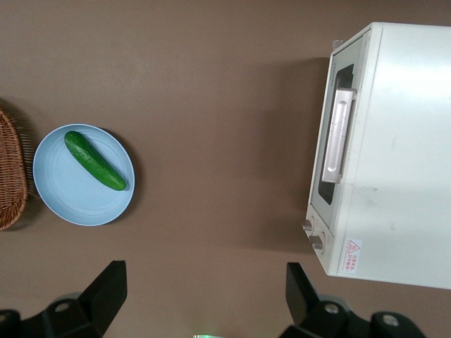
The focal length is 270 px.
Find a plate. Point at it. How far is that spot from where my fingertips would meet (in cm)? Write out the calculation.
Where the fingertips would meet: at (211, 262), depth ≈ 15.5 cm
Plate: at (69, 190), depth ≈ 61.2 cm
Forward = object depth - fingertip depth = 61.2 - 15.5 = 45.7 cm
Right of the fingertips ≈ -35.2 cm
Down from the fingertips ≈ -0.5 cm
Distance = sqrt(forward^2 + right^2 + down^2) = sqrt(45.7^2 + (-35.2)^2 + (-0.5)^2) = 57.7 cm
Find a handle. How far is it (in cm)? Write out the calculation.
Position in the image: (345, 95)
Edges: (329, 181), (346, 88)
Size in pixels = sqrt((346 - 329)^2 + (181 - 88)^2) = 95 px
Physical size ≈ 13.2 cm
Distance from the camera = focal length * physical size / size in pixels = 270 * 13.2 / 95 = 37.5 cm
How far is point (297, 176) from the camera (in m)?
0.589
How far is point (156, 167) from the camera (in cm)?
60.1
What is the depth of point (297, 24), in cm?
53.0
